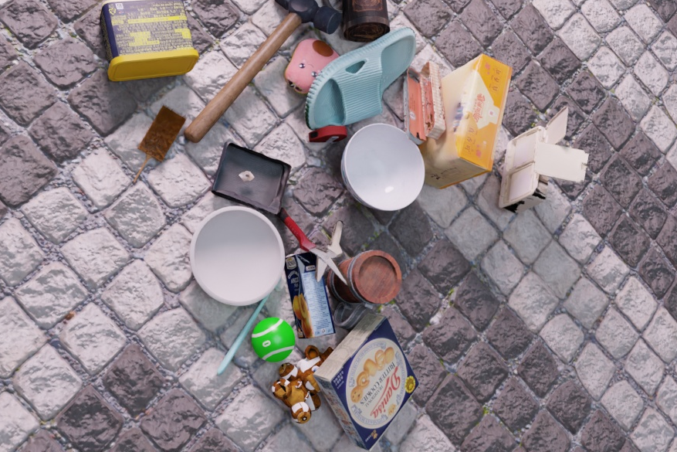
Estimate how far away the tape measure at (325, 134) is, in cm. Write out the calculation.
Edges: (308, 135), (347, 132)
Physical span across the line of sight ≈ 6.5 cm
Span in pixels = √((347 − 308)² + (135 − 132)²) = 39 px
Focal length ≈ 710 px
Distance from the camera = focal length × physical span ÷ span in pixels = 710 × 6.5 ÷ 39 = 118.3 cm
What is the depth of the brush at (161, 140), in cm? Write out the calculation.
Edges: (175, 112), (132, 183)
Physical span across the line of sight ≈ 12.9 cm
Span in pixels = √((175 − 132)² + (183 − 112)²) = 83 px
Distance from the camera = focal length × physical span ÷ span in pixels = 710 × 12.9 ÷ 83 = 110.3 cm
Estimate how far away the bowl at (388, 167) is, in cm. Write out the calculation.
Edges: (383, 123), (383, 211)
Physical span across the line of sight ≈ 14.5 cm
Span in pixels = 211 − 123 = 88 px
Distance from the camera = focal length × physical span ÷ span in pixels = 710 × 14.5 ÷ 88 = 117.0 cm
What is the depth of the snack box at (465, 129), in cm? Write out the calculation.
Edges: (477, 56), (449, 186)
Physical span across the line of sight ≈ 22.6 cm
Span in pixels = √((477 − 449)² + (186 − 56)²) = 133 px
Distance from the camera = focal length × physical span ÷ span in pixels = 710 × 22.6 ÷ 133 = 120.6 cm
